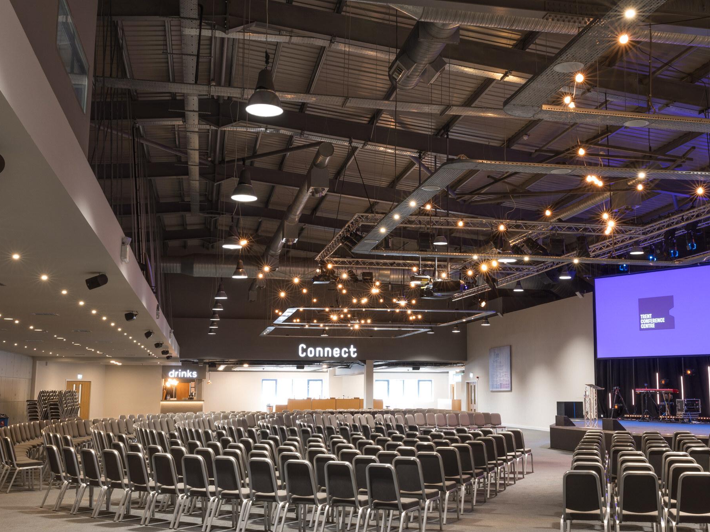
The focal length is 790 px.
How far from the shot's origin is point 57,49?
6.77 m

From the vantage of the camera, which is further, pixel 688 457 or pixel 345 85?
pixel 345 85

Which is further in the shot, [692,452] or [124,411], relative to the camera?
[124,411]

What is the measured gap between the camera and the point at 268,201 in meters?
24.1

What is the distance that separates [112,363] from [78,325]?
63.5 feet

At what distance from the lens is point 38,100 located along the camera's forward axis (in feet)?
17.4

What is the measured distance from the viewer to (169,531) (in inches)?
356

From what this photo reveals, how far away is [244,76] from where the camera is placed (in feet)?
44.7

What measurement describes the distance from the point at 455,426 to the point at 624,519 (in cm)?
1422

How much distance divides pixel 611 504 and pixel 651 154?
28.4ft

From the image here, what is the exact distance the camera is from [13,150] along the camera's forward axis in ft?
17.9

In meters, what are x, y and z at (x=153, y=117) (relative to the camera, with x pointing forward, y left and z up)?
(14.34, 3.55, 2.65)

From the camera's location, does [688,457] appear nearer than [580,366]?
Yes

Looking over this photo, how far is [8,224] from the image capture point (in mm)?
7900

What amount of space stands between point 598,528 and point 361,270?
658 inches

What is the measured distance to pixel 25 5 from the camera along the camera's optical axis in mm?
5485

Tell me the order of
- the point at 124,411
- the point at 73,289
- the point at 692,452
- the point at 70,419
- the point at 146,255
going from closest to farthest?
the point at 692,452
the point at 73,289
the point at 146,255
the point at 70,419
the point at 124,411

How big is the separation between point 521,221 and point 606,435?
4.77 meters

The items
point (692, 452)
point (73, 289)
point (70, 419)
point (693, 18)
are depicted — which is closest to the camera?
point (693, 18)

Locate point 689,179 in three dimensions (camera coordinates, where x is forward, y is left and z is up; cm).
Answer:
(1400, -612, 158)

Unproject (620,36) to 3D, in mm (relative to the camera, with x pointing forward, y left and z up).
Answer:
(6654, -2298, 1982)

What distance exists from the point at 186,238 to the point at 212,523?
21541 mm

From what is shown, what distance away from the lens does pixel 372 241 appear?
15364mm
